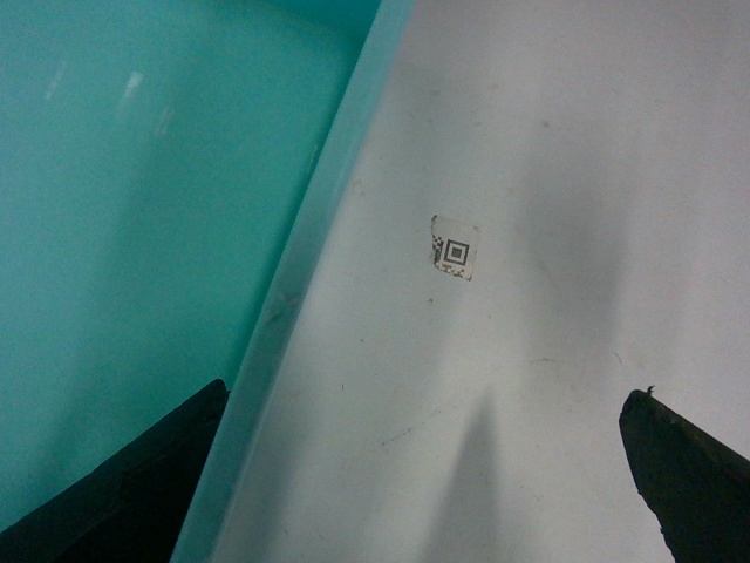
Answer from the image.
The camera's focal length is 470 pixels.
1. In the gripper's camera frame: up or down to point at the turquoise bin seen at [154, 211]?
Up from the camera's view.
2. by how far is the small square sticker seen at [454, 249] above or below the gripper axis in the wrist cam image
About 0.4 centimeters up.
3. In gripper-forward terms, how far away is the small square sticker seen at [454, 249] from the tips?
6.7 centimeters or so.
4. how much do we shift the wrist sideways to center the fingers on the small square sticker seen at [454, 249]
Close to 1.4 centimeters to the right.
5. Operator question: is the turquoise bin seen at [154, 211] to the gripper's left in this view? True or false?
true
